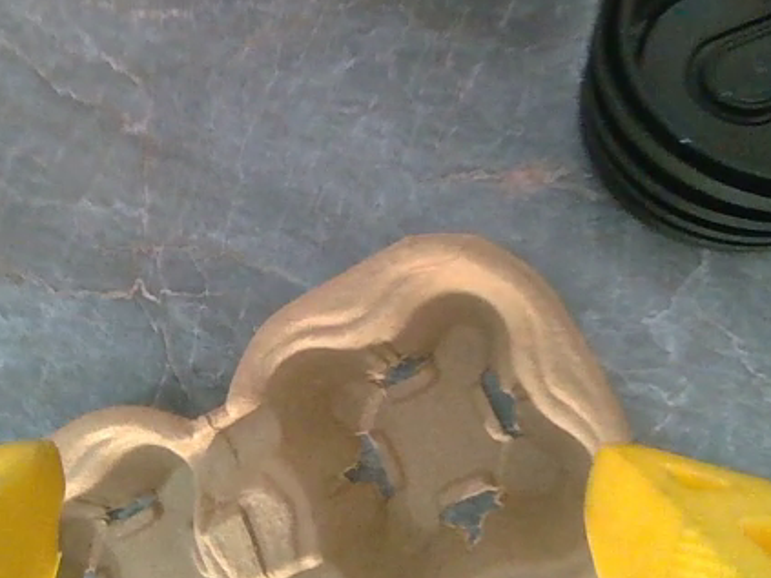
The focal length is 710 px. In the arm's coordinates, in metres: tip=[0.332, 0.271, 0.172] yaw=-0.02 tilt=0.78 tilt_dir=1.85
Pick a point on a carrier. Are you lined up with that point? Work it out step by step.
Carrier: pixel (390, 454)
Spot straight below the gripper: (455, 438)
Gap right in the picture ≈ -0.022 m
Gap up in the picture ≈ -0.005 m
Picture right, in the arm's axes = (cos(yaw), sin(yaw)) = (cos(-0.02), sin(-0.02)) = (1.000, -0.020)
Picture up, in the arm's axes = (-sin(yaw), cos(yaw)) = (0.020, 1.000)
Move = gap right * picture right + gap up * picture up = -0.022 * (1.000, -0.020) + (-0.005) * (0.020, 1.000) = (-0.022, -0.005) m
New position = tip + move = (0.332, 0.271) + (-0.022, -0.005) = (0.310, 0.266) m
Distance to move = sqrt((-0.022)^2 + (-0.005)^2) = 0.023 m
Lined up (within 0.02 m)? 0.023 >= 0.02, so no
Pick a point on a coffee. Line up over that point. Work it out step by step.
Coffee: pixel (746, 72)
Spot straight below the gripper: (455, 438)
Gap right in the picture ≈ 0.087 m
Gap up in the picture ≈ 0.096 m
Picture right, in the arm's axes = (cos(yaw), sin(yaw)) = (cos(-0.02), sin(-0.02)) = (1.000, -0.020)
Picture up, in the arm's axes = (-sin(yaw), cos(yaw)) = (0.020, 1.000)
Move = gap right * picture right + gap up * picture up = 0.087 * (1.000, -0.020) + 0.096 * (0.020, 1.000) = (0.089, 0.094) m
New position = tip + move = (0.332, 0.271) + (0.089, 0.094) = (0.421, 0.365) m
Distance to move = sqrt(0.089^2 + 0.094^2) = 0.129 m
Lined up to begin with (within 0.02 m)? 0.129 >= 0.02, so no
